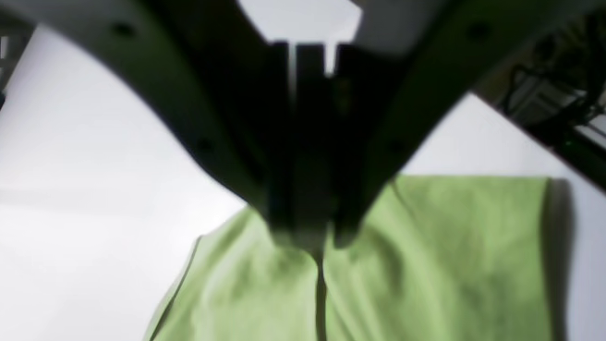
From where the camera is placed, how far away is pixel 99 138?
498 mm

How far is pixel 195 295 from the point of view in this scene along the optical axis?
303 mm

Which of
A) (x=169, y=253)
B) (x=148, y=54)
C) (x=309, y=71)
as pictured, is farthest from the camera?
(x=169, y=253)

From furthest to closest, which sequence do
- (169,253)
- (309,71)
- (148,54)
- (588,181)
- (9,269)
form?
(9,269), (169,253), (588,181), (309,71), (148,54)

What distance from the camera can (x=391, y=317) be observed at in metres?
0.204

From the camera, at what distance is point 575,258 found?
0.164 metres

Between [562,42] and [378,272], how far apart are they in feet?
2.733

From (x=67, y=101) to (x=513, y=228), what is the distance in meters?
0.576

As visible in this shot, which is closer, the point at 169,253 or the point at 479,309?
the point at 479,309

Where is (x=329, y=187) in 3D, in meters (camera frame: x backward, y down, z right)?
(-0.094, 0.003, 0.005)

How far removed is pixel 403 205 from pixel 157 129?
0.264 metres

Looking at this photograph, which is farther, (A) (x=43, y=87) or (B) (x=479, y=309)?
(A) (x=43, y=87)

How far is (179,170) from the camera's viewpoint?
1.199ft

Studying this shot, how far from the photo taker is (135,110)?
1.495 feet

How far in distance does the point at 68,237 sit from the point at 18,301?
10.7 centimetres

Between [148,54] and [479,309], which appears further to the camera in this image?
[479,309]

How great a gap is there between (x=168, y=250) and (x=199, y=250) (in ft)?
0.124

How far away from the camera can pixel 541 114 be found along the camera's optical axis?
873 millimetres

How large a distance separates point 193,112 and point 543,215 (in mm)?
145

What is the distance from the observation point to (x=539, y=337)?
0.164 metres

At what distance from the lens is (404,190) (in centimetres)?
21.6

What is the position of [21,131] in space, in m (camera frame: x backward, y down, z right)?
(-0.713, -0.056, -0.405)

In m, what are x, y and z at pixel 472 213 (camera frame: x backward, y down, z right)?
(-0.192, 0.017, 0.066)
